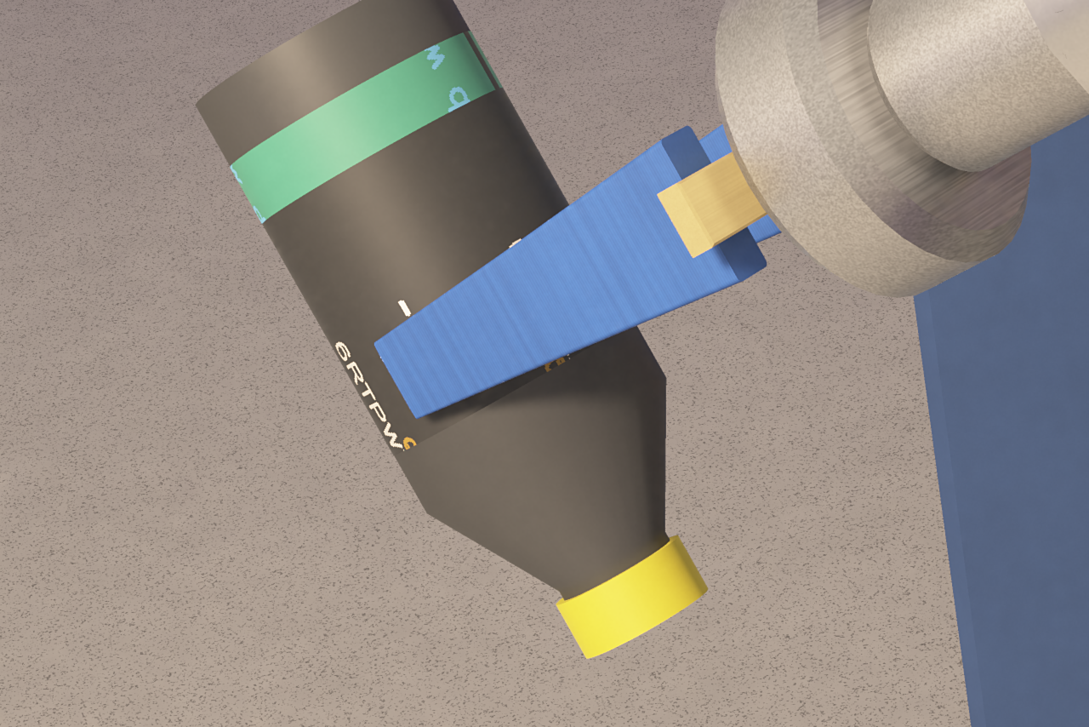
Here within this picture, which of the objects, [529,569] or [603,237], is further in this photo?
[529,569]

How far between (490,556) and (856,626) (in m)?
0.315

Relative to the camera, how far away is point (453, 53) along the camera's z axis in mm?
800

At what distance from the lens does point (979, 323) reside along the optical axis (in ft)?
5.366

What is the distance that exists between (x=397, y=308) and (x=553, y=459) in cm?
4.4

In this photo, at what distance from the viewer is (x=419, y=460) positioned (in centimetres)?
80.3

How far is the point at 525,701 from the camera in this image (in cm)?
266.6

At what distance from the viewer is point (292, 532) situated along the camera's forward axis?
2.946m

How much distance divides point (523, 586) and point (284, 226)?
2019mm

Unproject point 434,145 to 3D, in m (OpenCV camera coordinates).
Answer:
(-0.023, -0.045, 0.790)

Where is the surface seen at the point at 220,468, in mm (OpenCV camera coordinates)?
(-257, 84, 3063)

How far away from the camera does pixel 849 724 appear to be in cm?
256.9

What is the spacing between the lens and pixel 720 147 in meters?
0.806

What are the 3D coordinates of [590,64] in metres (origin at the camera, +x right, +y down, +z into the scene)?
(0.044, -0.288, 3.712)

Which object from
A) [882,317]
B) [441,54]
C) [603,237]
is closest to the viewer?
[603,237]

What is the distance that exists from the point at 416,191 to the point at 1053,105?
143mm

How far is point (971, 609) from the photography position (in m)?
1.689

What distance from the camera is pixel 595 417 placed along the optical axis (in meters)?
0.792

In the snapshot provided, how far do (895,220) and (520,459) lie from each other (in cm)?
10.9

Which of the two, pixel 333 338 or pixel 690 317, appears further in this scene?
pixel 690 317

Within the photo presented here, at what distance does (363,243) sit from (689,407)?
2240 millimetres

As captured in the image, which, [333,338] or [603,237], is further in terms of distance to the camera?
[333,338]

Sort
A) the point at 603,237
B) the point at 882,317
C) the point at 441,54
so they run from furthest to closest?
the point at 882,317 → the point at 441,54 → the point at 603,237
